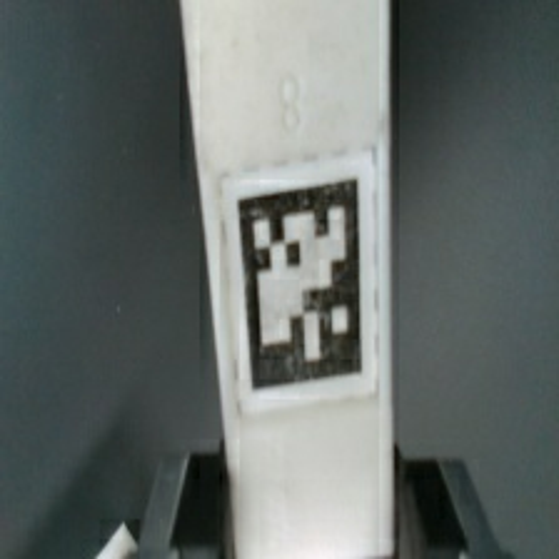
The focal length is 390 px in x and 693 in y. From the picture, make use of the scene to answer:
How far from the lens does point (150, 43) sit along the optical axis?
122mm

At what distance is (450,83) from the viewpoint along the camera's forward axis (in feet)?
0.412

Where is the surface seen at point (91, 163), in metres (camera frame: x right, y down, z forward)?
(-0.063, -0.021, 0.130)

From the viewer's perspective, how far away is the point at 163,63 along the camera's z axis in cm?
12.4

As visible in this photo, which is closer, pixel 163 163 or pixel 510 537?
pixel 163 163

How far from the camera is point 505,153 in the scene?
0.425 feet

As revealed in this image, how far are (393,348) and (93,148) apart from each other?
110 millimetres

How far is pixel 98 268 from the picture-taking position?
13.7cm

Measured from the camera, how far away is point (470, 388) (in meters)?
0.148

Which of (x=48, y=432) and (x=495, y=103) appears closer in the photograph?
(x=495, y=103)

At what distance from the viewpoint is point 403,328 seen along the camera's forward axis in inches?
5.61

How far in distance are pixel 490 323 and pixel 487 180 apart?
0.099ft

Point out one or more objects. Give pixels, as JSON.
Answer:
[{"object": "black-and-white square tag", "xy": [305, 275]}]

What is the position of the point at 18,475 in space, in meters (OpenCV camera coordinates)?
(-0.103, 0.044, 0.153)

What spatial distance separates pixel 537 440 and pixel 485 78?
0.274 feet

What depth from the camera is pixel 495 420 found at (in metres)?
0.151
